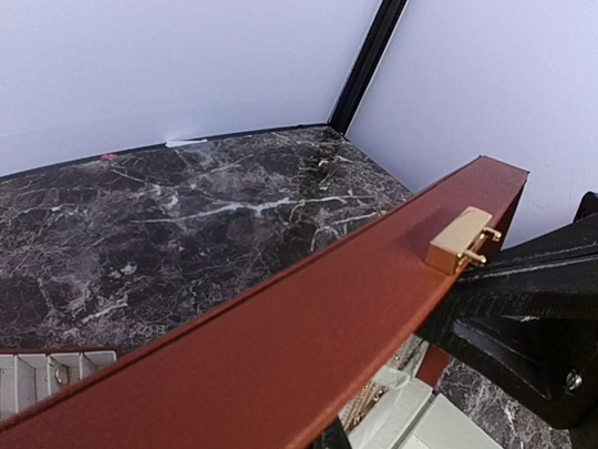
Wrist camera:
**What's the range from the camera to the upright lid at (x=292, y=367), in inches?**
2.2 in

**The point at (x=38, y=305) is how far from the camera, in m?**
0.253 m

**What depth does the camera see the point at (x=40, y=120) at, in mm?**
349 mm

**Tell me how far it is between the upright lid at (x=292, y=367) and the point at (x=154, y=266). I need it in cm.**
30.1 cm

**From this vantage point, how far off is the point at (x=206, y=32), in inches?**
16.9 in

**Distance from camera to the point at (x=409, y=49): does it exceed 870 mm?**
no

